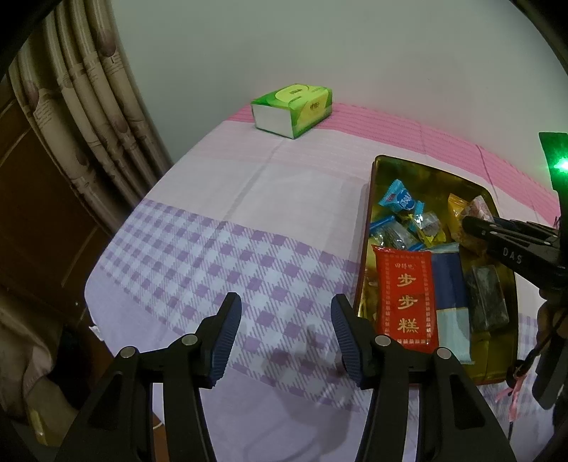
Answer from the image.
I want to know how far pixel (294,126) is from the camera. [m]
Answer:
Maybe 0.326 m.
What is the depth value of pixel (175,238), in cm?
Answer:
The depth is 25.1 cm.
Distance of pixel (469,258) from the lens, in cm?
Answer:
17.8 cm, roughly.
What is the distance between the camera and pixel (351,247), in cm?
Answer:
Its depth is about 22.1 cm.
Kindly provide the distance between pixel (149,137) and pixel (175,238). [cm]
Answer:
About 76.8 cm, straight-line.
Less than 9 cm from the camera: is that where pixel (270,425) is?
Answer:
No.
